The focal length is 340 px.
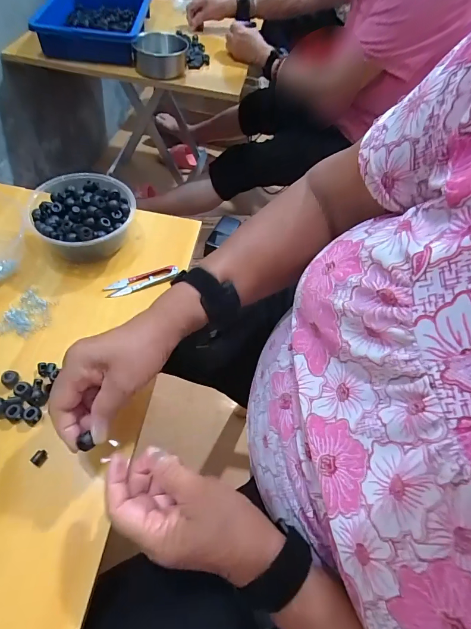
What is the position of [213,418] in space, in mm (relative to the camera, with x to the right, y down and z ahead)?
(-63, 266, 863)

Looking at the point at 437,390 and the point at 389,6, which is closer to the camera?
the point at 437,390

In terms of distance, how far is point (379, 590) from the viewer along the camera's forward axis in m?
0.19

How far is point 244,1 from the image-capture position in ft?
3.22

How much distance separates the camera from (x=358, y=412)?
231mm

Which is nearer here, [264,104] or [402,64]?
[402,64]

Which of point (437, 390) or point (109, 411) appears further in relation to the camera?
point (109, 411)

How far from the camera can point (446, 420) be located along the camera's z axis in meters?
0.18

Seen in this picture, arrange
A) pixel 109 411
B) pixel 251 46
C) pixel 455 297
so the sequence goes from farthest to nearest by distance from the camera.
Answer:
1. pixel 251 46
2. pixel 109 411
3. pixel 455 297

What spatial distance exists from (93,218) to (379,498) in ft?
1.39

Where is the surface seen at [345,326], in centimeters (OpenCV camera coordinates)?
(7.0, 0.9, 23.5)

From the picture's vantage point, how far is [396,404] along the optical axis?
208 mm

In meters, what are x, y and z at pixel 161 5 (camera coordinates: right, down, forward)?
(-0.236, -0.950, 1.052)

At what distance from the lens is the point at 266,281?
344 mm

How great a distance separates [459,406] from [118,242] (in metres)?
0.44

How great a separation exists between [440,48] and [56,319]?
932 millimetres

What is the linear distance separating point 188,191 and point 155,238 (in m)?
0.62

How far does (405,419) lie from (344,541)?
8.6 centimetres

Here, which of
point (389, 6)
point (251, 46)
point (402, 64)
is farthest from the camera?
point (251, 46)

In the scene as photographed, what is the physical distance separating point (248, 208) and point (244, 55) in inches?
20.66

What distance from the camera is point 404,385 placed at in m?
0.20

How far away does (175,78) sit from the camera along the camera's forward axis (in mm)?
828

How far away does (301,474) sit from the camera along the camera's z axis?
0.918 feet
